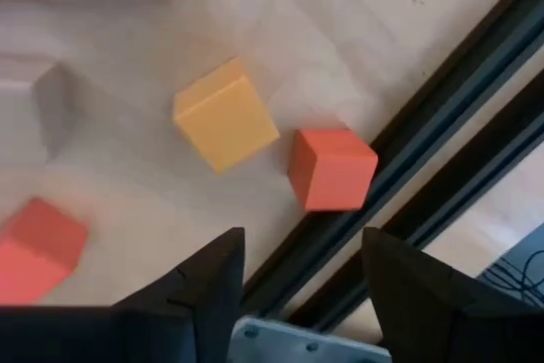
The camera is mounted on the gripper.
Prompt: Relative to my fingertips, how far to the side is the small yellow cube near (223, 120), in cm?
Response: left 3

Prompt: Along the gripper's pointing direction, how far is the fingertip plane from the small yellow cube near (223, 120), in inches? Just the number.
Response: 1

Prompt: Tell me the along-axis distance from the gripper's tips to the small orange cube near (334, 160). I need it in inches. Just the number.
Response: 2

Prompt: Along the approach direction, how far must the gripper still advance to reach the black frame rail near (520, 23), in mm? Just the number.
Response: 65

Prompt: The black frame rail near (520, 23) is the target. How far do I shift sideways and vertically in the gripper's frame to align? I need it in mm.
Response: right 100; up 72

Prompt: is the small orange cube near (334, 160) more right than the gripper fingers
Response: Yes

